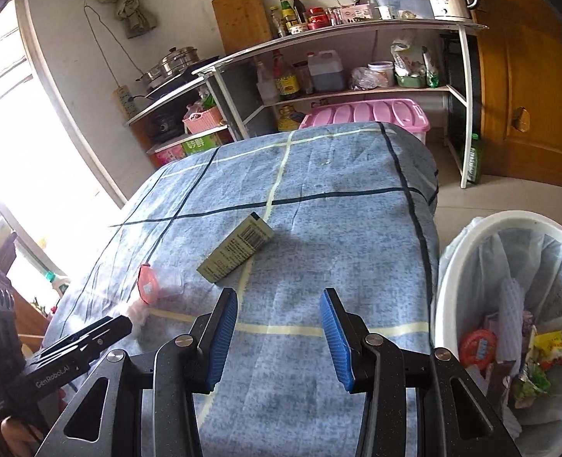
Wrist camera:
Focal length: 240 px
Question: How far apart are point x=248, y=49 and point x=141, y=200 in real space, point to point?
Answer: about 70.1 centimeters

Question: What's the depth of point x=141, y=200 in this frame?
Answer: about 47.4 centimeters

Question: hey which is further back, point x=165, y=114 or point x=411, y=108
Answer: point x=165, y=114

